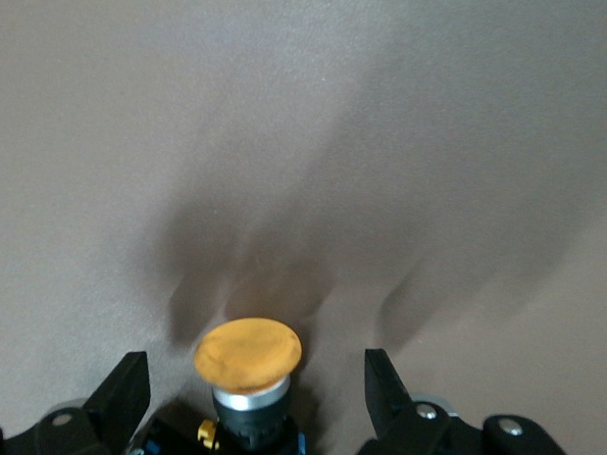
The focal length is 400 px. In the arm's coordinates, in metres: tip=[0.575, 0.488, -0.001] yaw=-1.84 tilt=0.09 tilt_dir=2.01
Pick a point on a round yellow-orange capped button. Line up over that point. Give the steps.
Round yellow-orange capped button: pixel (248, 357)
Going straight down, the gripper lands at: (256, 359)
Error right in the picture ≈ 0.001 m
Error up in the picture ≈ 0.016 m
Picture right, in the arm's axes = (cos(yaw), sin(yaw)) = (cos(-1.84), sin(-1.84)) = (-0.266, -0.964)
Picture up, in the arm's axes = (-sin(yaw), cos(yaw)) = (0.964, -0.266)
Move = error right · picture right + error up · picture up = 0.001 · (-0.266, -0.964) + 0.016 · (0.964, -0.266) = (0.015, -0.005) m
Target = tip + move = (0.575, 0.488) + (0.015, -0.005) = (0.590, 0.483) m
Distance to move = √(0.015² + (-0.005)²) = 0.016 m
Lined up before moving (within 0.02 m)? 0.016 < 0.02, so yes
